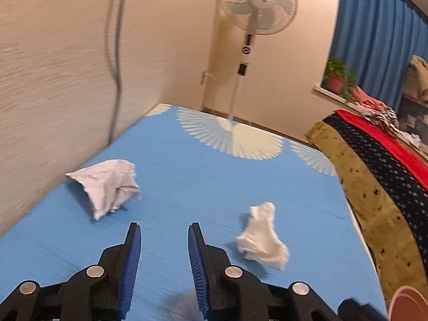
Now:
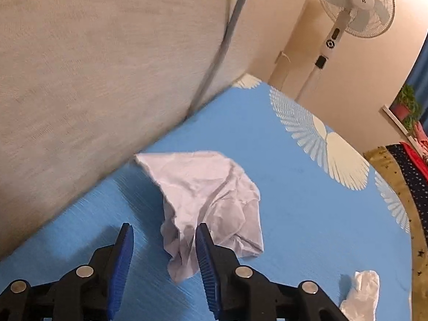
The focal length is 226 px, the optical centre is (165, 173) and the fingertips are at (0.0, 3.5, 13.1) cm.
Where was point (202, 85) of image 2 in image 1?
[112, 122]
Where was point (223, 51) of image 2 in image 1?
[120, 97]
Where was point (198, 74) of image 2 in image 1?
[105, 115]
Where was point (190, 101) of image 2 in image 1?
[107, 134]
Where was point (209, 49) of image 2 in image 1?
[108, 99]
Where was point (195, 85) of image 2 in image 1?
[106, 123]
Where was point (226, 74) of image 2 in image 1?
[135, 109]
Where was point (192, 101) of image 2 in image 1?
[109, 134]
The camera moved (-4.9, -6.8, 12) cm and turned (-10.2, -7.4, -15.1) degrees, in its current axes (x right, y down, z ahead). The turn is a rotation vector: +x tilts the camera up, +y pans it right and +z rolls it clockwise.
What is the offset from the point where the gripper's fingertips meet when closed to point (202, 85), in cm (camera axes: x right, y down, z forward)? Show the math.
Same point in image 1: (112, 122)
Lens distortion: too large to triangulate
Depth by eye ≈ 23.5 cm
Right of the camera ≈ 4.1 cm
Down from the camera ≈ -9.8 cm
From the fingertips = (right, down, depth) - fingertips = (4.1, -9.8, 23.5) - (0.0, 3.5, 13.1) = (4.1, -13.3, 10.4) cm
Between the fingers? no
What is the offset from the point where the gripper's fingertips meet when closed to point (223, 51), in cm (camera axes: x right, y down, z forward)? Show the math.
Same point in image 1: (120, 97)
Lens distortion: too large to triangulate
Depth by eye ≈ 21.0 cm
Right of the camera ≈ 6.1 cm
Down from the camera ≈ -13.0 cm
From the fingertips = (right, down, depth) - fingertips = (6.1, -13.0, 21.0) - (0.0, 3.5, 13.1) = (6.1, -16.5, 7.9) cm
Between the fingers? no
